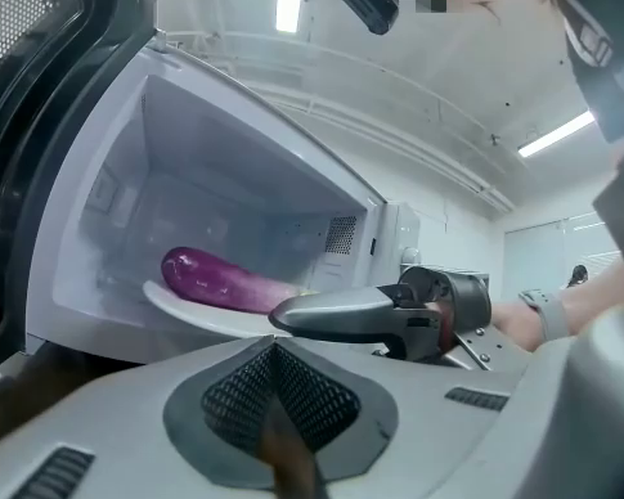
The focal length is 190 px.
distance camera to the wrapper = not in this picture
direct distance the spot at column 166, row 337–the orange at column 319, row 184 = can't see any orange
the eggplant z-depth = 0.14 m
